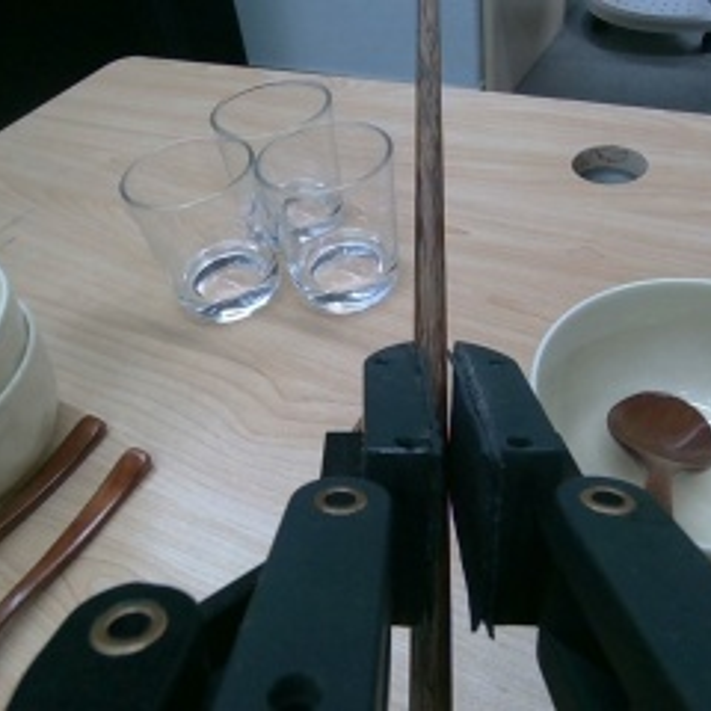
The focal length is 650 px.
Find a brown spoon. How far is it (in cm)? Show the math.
Position in the image: (659, 428)
Edges: (622, 399), (695, 473)
Size in the image = sqrt((695 - 622)**2 + (473 - 399)**2) = 104 px
Real size ~ 4.3 cm
Depth = focal length * real size / size in the image = 650 * 4.3 / 104 = 26.9 cm
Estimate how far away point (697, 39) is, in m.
1.802
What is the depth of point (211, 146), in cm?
37.4
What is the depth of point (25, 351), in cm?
28.7
